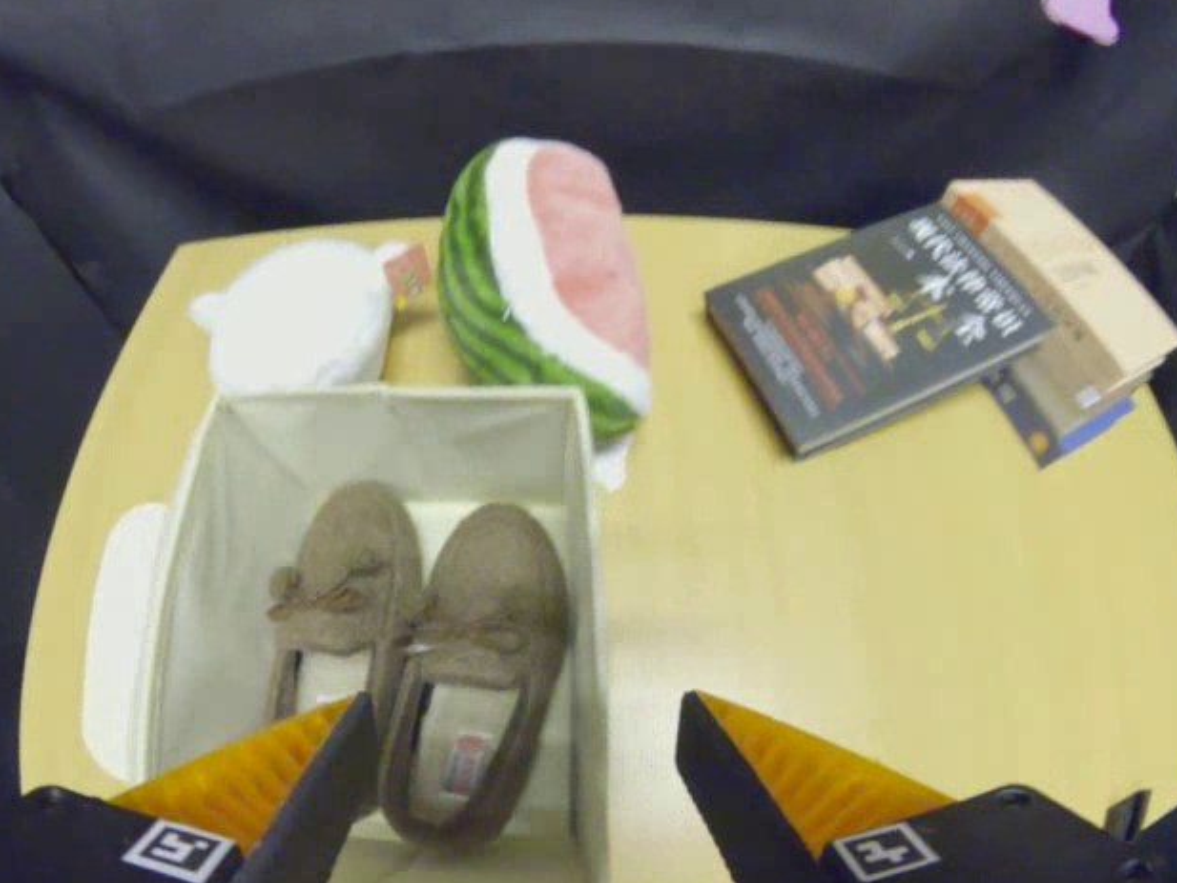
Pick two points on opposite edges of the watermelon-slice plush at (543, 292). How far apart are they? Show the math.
True size ≈ 14.0 cm
Edges: (442, 318), (635, 270)
Size in the image = √((635 - 442)² + (318 - 270)²) = 199 px
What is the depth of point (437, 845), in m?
0.272
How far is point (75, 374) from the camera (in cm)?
74.8
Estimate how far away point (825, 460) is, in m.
0.460
